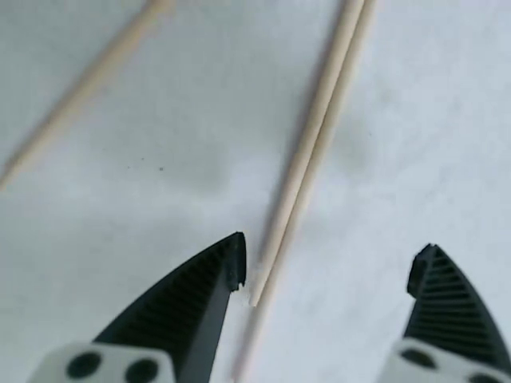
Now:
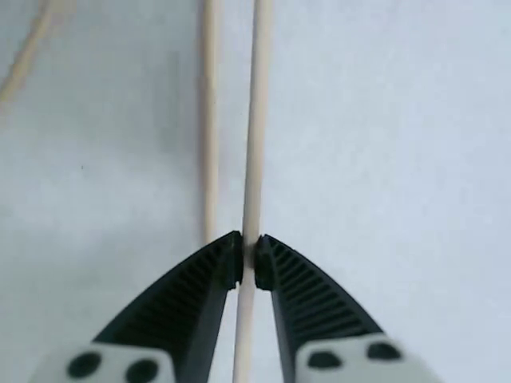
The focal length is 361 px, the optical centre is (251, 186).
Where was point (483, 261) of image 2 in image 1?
out of view
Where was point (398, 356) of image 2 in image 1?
on the gripper
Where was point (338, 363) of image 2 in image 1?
on the gripper
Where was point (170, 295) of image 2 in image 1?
on the gripper
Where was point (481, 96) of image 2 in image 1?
out of view
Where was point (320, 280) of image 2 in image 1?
on the gripper
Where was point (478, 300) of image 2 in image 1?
out of view
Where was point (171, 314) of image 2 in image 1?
on the gripper
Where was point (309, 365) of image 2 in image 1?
on the gripper
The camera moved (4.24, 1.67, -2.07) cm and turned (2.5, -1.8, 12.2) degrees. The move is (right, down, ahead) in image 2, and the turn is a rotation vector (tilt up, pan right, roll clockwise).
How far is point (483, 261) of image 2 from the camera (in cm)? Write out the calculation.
Same point in image 1: out of view, so can't triangulate
Depth by eye ≈ 20.9 cm
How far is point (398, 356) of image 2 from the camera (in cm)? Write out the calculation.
Same point in image 1: it moves with the camera, so can't triangulate
Depth by eye ≈ 7.7 cm
